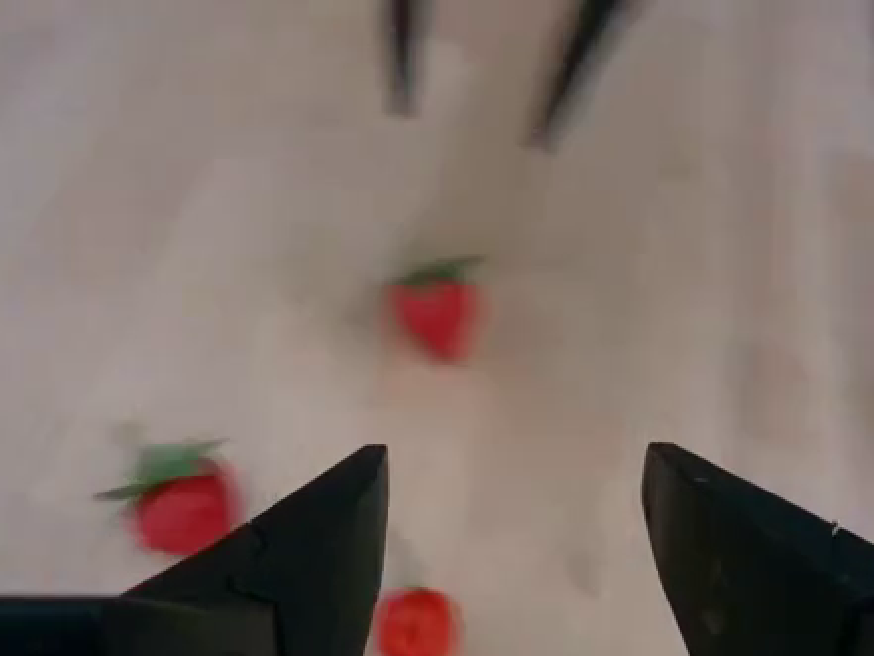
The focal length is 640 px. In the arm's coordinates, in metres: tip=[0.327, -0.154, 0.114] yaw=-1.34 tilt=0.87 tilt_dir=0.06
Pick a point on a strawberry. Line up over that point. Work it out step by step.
Strawberry: pixel (179, 492)
Where the gripper would land: (411, 584)
Offset right in the picture ~ -0.072 m
Offset up in the picture ~ 0.022 m
Picture right, in the arm's axes = (cos(yaw), sin(yaw)) = (cos(-1.34), sin(-1.34)) = (0.229, -0.973)
Picture up, in the arm's axes = (-sin(yaw), cos(yaw)) = (0.973, 0.229)
Move = offset right * picture right + offset up * picture up = -0.072 * (0.229, -0.973) + 0.022 * (0.973, 0.229) = (0.005, 0.075) m
New position = tip + move = (0.327, -0.154) + (0.005, 0.075) = (0.332, -0.079) m
Distance to move = sqrt(0.005**2 + 0.075**2) = 0.075 m
Lined up before the move (within 0.02 m)? 0.075 >= 0.02, so no
